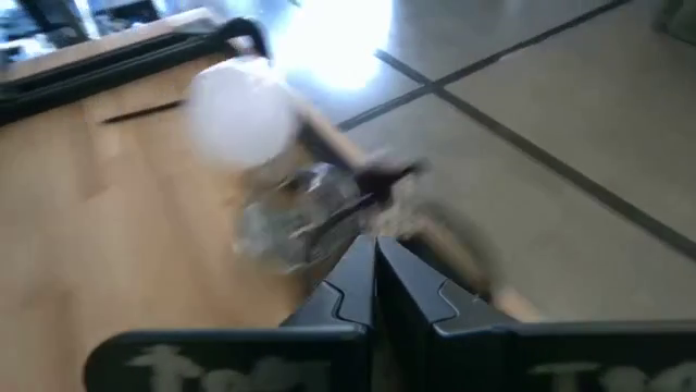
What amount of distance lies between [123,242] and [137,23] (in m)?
1.87

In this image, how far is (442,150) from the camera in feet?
5.12

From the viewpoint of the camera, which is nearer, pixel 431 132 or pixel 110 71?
pixel 110 71

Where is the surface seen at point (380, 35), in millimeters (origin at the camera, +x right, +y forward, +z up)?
(221, 2281, 1021)

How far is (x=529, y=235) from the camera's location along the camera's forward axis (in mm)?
1261

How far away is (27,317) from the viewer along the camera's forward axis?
0.864 ft

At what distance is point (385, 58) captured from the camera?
2.10 m

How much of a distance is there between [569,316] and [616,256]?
306 mm

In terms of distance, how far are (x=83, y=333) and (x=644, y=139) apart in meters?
1.99

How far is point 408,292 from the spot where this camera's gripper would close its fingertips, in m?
0.04

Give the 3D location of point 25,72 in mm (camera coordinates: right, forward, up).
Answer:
(-438, 479, 165)

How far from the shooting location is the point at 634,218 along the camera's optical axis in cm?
127.8

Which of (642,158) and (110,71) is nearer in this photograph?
(110,71)

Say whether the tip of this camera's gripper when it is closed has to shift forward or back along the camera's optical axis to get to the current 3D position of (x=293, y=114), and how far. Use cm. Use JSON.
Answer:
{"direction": "forward", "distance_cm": 8.4}

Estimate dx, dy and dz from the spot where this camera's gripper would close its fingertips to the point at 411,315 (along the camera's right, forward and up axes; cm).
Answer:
(0.2, -4.0, -0.5)

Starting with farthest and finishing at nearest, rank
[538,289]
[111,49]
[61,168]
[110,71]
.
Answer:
[538,289] → [111,49] → [110,71] → [61,168]

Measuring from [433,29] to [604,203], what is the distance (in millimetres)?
1517

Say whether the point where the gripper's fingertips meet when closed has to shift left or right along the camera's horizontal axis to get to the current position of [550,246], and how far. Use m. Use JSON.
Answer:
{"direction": "right", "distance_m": 0.704}

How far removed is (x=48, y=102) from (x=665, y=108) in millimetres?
2263

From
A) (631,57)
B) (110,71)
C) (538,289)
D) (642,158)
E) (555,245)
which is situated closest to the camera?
(110,71)

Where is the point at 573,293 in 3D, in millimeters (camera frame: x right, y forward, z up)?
(724, 1115, -318)

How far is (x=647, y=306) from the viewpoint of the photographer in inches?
42.32

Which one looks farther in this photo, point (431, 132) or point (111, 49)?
point (431, 132)

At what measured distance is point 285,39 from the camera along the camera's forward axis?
2.34m

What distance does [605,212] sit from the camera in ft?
4.26

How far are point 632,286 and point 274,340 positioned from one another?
4.748ft

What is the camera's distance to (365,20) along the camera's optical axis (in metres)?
2.45
